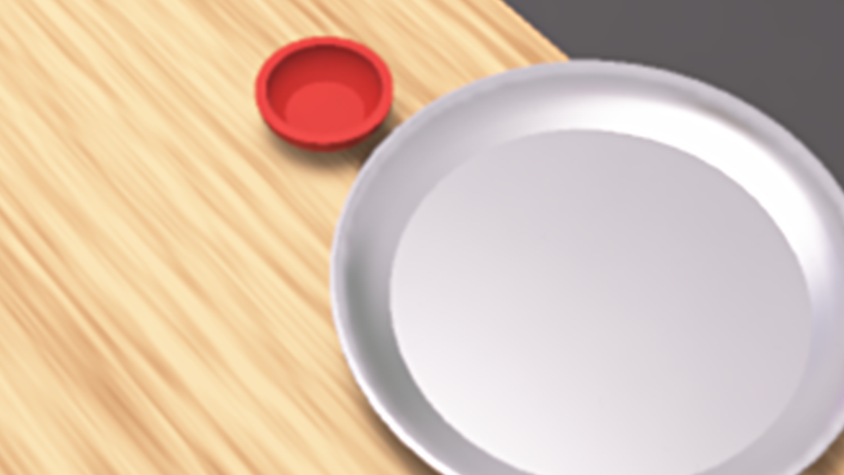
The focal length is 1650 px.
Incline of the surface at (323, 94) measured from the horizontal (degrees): 2 deg
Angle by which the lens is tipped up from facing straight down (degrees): 35 deg
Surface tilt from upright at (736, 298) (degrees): 90 deg
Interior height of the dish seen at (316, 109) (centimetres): 1.5 centimetres
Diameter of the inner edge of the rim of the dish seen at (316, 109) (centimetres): 4.6 centimetres
